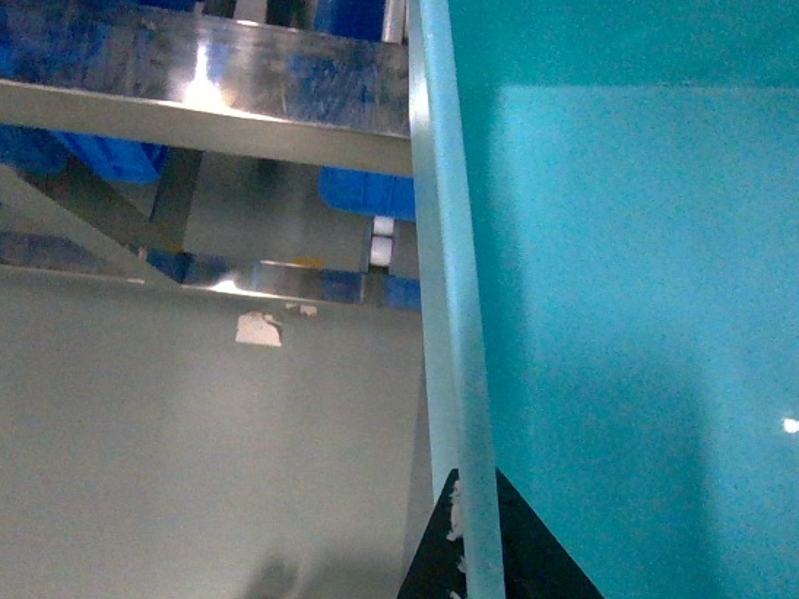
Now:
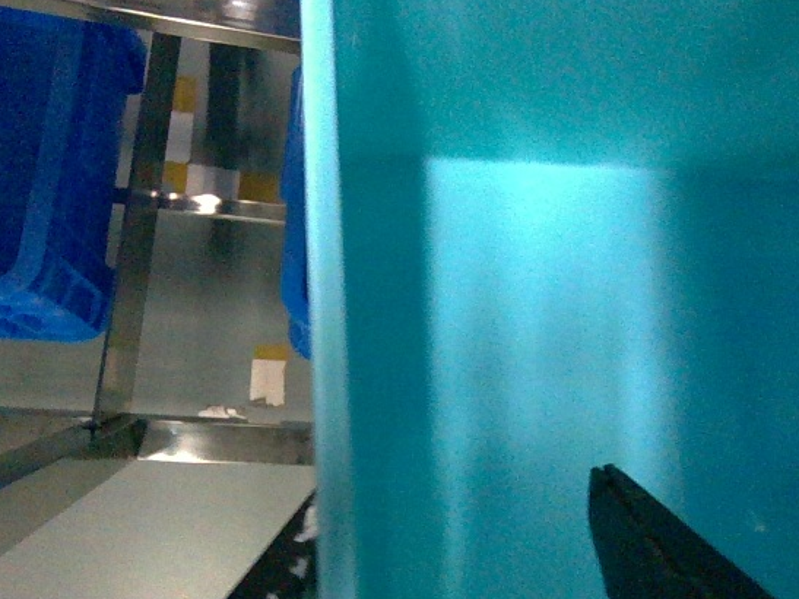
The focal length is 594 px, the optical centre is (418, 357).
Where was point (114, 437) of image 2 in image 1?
[165, 253]
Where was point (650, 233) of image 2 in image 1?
out of view
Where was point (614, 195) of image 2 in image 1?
out of view
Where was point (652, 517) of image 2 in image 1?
on the gripper
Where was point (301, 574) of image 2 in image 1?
on the gripper
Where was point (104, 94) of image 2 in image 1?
out of view
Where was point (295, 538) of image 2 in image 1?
on the gripper
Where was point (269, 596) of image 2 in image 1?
on the gripper
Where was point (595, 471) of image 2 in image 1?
on the gripper
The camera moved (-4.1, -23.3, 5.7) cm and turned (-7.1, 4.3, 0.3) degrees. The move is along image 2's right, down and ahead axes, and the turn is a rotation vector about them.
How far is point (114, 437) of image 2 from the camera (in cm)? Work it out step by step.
In image 1: (165, 253)
Lens distortion: small
Corrected for the turn = (165, 253) rotated by (7.1, -4.3, -0.3) degrees = (101, 171)
Shift in y = 171 - 437 = -266 px
Pixels from centre = 171 - 357 = -186 px
Depth = (focal length * move down - pixels from centre * move ahead) / shift = (594 * (-23.3) - (-186) * 5.7) / (-266) = (-13840.2 - (-1060.2)) / (-266) = -12780 / (-266) = 48.0 cm
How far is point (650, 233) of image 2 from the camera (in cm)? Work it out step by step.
In image 1: out of view, so can't triangulate
Estimated depth ≈ 18.6 cm
